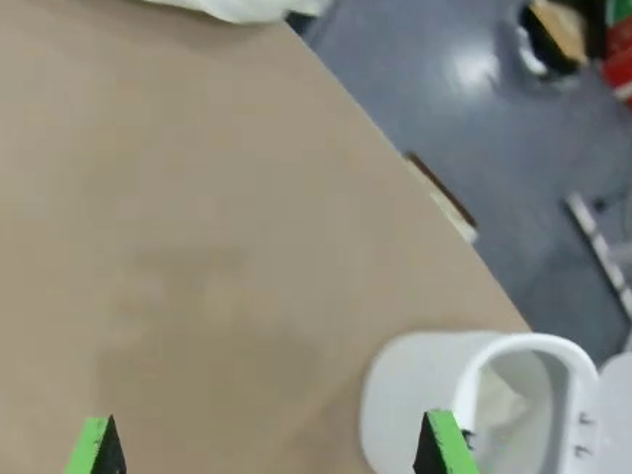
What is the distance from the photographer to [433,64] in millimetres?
1567

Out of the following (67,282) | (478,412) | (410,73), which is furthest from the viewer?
(410,73)

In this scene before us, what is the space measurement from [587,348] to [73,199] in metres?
1.706

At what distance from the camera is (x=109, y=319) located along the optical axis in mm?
364

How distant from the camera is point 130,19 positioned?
40.0 cm

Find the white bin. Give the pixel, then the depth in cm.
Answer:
[499,397], 38.8 cm

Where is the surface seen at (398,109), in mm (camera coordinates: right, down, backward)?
(242, -370, -1501)

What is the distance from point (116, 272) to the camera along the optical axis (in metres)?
0.371

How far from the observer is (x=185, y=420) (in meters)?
0.369

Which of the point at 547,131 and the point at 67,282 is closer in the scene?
the point at 67,282

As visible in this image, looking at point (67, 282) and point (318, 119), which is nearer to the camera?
point (67, 282)

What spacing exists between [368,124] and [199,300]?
0.207 m

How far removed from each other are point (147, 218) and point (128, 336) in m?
0.089

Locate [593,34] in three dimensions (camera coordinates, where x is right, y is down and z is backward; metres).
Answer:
(1.075, -0.795, -1.749)

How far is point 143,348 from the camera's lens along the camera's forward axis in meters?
0.369

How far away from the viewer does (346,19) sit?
4.916 ft

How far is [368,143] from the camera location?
1.474ft

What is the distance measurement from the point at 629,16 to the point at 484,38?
728mm
